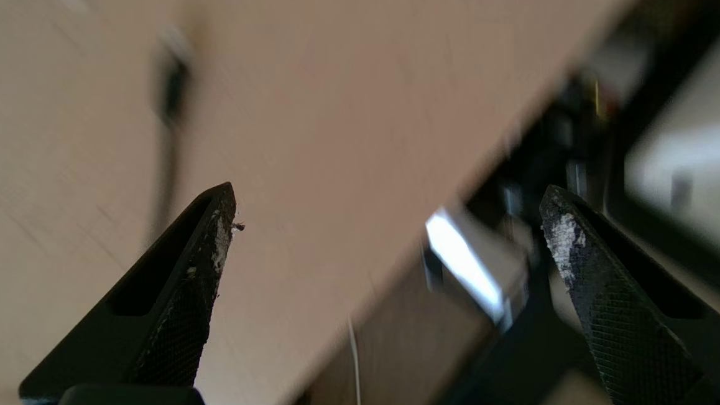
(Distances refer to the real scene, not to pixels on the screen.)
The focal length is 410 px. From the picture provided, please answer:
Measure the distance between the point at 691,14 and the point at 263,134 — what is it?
0.222m

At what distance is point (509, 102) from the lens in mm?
211

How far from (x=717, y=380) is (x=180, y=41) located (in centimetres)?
24.0

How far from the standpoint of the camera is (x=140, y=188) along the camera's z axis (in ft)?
0.728

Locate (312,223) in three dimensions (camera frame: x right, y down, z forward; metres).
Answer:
(-0.026, 0.011, 0.222)

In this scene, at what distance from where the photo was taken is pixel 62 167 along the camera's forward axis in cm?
22.2

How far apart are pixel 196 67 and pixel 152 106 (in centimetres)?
3.2

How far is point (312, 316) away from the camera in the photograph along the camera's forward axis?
22.7 cm

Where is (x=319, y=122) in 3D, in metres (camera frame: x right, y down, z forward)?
(-0.021, -0.042, 0.216)

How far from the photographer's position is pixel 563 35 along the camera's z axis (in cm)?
20.7

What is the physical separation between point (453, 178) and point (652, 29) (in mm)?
121

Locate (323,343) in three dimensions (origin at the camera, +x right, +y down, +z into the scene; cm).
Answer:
(-2.1, 8.0, 22.9)

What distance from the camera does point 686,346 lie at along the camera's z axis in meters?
0.069

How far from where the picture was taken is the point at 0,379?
0.774 ft

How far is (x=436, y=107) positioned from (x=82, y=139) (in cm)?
19.2

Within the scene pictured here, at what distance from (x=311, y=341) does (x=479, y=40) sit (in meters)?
0.184

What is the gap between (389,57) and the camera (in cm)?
21.2

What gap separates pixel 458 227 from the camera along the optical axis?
220 mm
